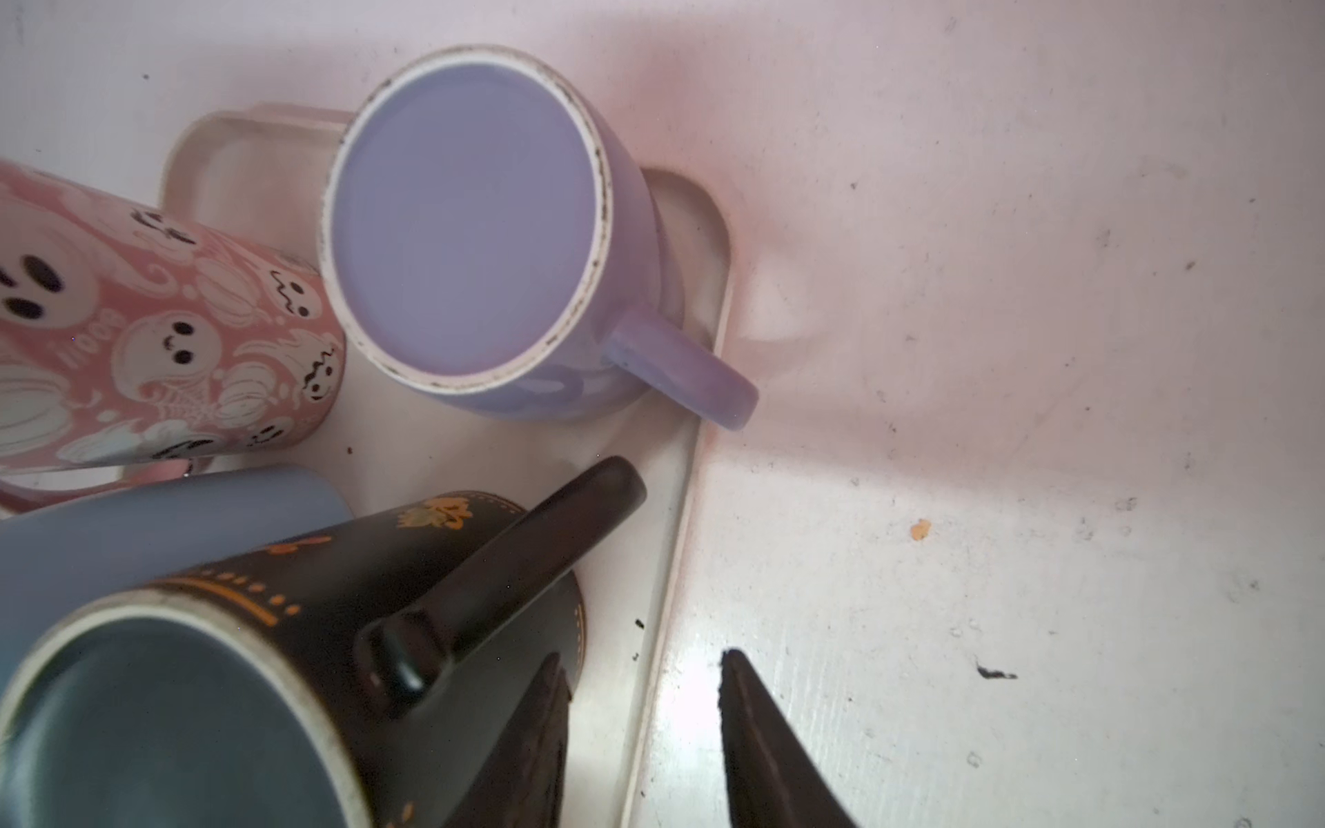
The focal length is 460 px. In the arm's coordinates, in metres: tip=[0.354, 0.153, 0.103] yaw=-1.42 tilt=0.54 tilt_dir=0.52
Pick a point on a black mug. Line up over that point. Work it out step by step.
Black mug: at (301, 682)
Where the gripper would land: (675, 562)
Gap right in the picture ≈ -0.056 m
Gap up in the picture ≈ 0.003 m
Picture right, in the arm's axes = (cos(yaw), sin(yaw)) = (cos(-1.42), sin(-1.42)) = (0.150, -0.989)
Picture up, in the arm's axes = (-sin(yaw), cos(yaw)) = (0.989, 0.150)
Move = gap right · picture right + gap up · picture up = -0.056 · (0.150, -0.989) + 0.003 · (0.989, 0.150) = (-0.005, 0.056) m
Goal = tip + move = (0.354, 0.153) + (-0.005, 0.056) = (0.349, 0.209) m
Distance to move = √((-0.005)² + 0.056²) = 0.056 m
Lined up to begin with (within 0.02 m)? 0.056 ≥ 0.02, so no
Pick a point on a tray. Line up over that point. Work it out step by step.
Tray: at (393, 446)
Where the gripper would land: (675, 562)
Gap right in the picture ≈ -0.127 m
Gap up in the picture ≈ 0.039 m
Picture right, in the arm's axes = (cos(yaw), sin(yaw)) = (cos(-1.42), sin(-1.42)) = (0.150, -0.989)
Picture up, in the arm's axes = (-sin(yaw), cos(yaw)) = (0.989, 0.150)
Move = gap right · picture right + gap up · picture up = -0.127 · (0.150, -0.989) + 0.039 · (0.989, 0.150) = (0.020, 0.131) m
Goal = tip + move = (0.354, 0.153) + (0.020, 0.131) = (0.374, 0.284) m
Distance to move = √(0.020² + 0.131²) = 0.133 m
Lined up to begin with (within 0.02 m)? 0.133 ≥ 0.02, so no
